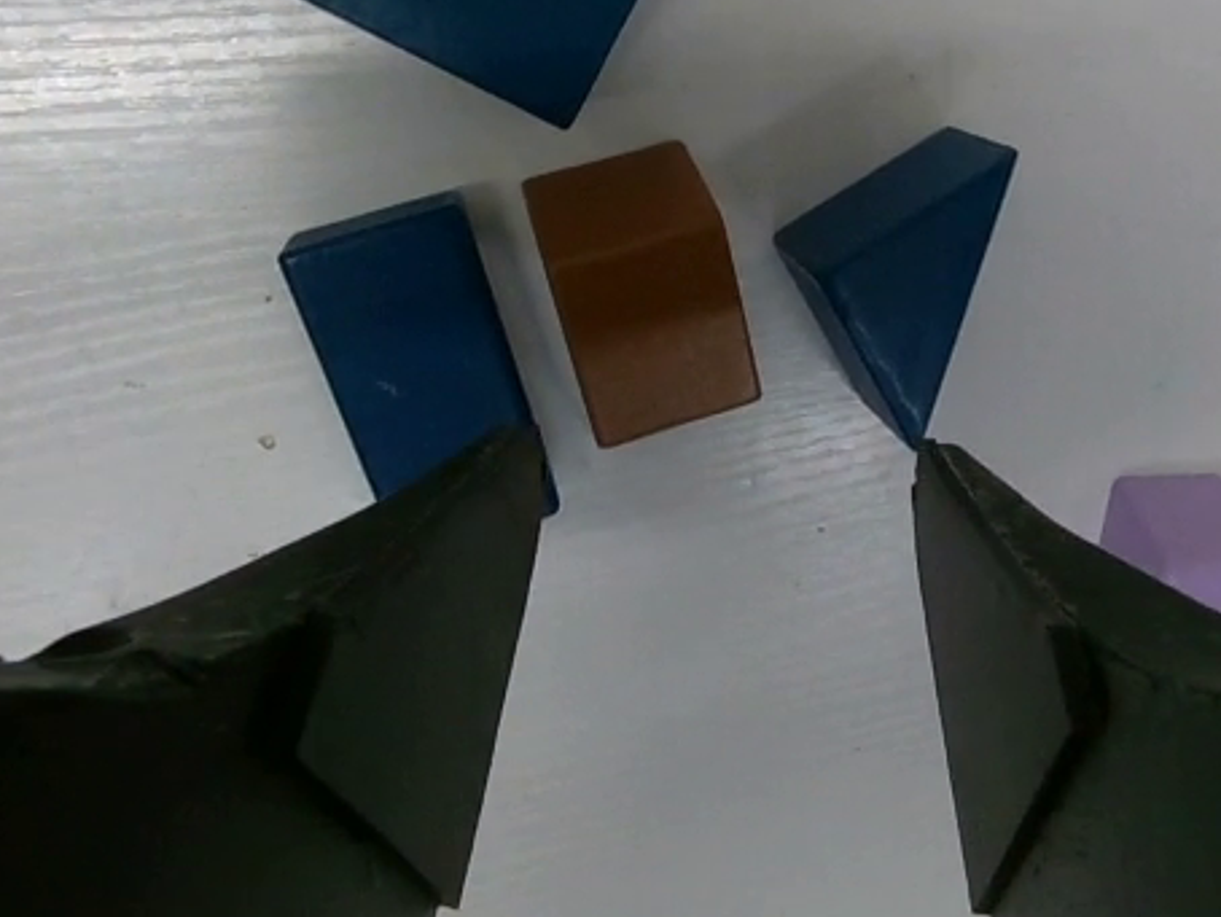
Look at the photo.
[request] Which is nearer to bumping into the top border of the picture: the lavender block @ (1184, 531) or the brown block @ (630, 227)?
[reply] the brown block
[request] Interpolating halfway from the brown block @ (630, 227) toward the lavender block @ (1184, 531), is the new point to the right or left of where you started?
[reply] right
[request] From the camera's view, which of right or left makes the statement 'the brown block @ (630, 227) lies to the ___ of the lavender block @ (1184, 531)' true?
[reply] left
